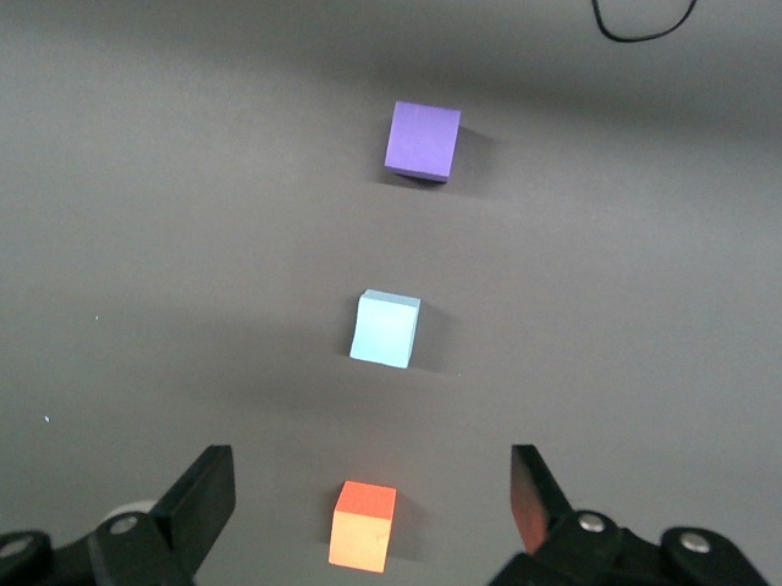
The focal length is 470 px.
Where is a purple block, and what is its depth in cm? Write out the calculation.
Location: (422, 141)
Edge pixels: (416, 176), (428, 106)
Size in the image = sqrt((428 - 416)**2 + (176 - 106)**2) = 71 px
Real size ~ 6.4 cm
Depth = focal length * real size / size in the image = 470 * 6.4 / 71 = 42.4 cm
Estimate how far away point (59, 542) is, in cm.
61.2
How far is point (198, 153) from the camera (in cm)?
52.1
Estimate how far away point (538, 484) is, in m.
0.123
